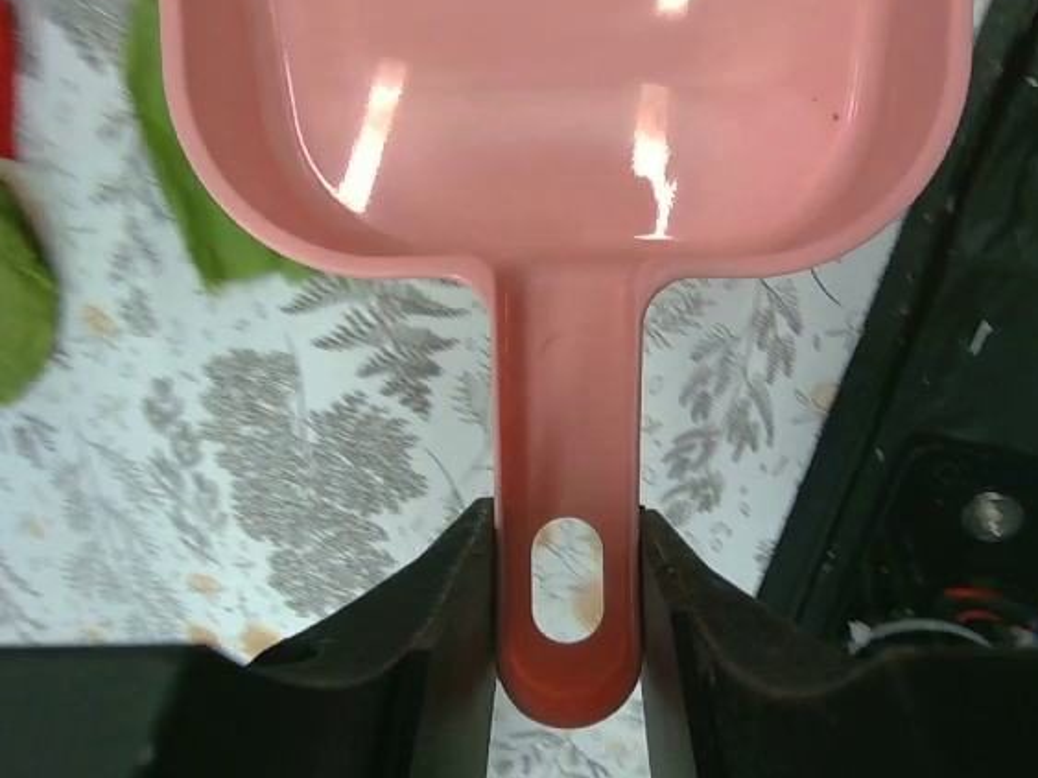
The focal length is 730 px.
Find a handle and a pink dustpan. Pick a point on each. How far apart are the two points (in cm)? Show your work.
Handle: at (566, 323), depth ~ 12.4 cm
Pink dustpan: at (563, 150), depth ~ 14.8 cm
Offset in the image plane ~ 3.9 cm
Depth offset = 14.8 - 12.4 = 2.4 cm
Total distance = sqrt(offset in the image plane**2 + depth offset**2) = sqrt(3.9**2 + 2.4**2) = 4.6 cm
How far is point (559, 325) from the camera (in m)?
0.124
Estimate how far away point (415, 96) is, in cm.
14.6
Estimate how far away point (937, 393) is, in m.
0.253
